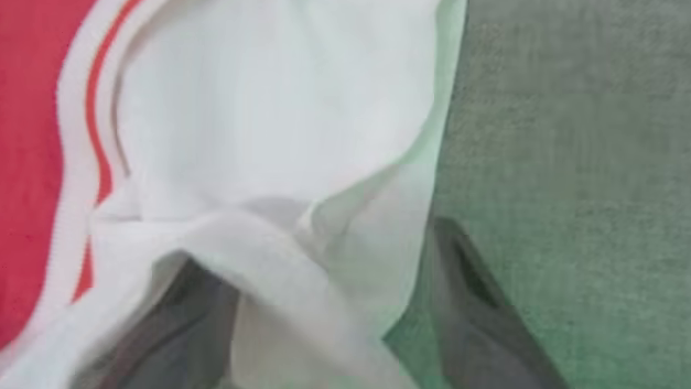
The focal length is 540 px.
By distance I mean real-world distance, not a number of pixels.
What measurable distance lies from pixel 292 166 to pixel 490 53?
5.1 cm

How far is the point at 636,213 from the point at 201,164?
0.089m

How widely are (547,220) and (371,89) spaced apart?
0.045m

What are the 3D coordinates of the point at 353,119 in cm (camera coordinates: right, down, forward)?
(0.1, -1.6, 11.2)

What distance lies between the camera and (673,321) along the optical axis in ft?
0.359

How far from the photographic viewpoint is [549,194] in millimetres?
114

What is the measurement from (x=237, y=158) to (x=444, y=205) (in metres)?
0.045

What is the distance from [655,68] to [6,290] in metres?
0.151

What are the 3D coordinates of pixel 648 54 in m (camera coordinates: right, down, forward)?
(0.065, -0.030, 0.116)

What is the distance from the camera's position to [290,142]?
0.114 metres

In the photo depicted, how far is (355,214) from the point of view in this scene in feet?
0.367

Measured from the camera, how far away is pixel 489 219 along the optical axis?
115 mm

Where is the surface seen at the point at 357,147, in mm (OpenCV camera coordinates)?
(2, -10, 112)

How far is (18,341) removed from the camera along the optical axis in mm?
119

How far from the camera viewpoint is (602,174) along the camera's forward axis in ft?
0.371

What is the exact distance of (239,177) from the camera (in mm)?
115

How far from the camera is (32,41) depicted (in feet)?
0.418

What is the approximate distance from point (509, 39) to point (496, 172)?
30mm
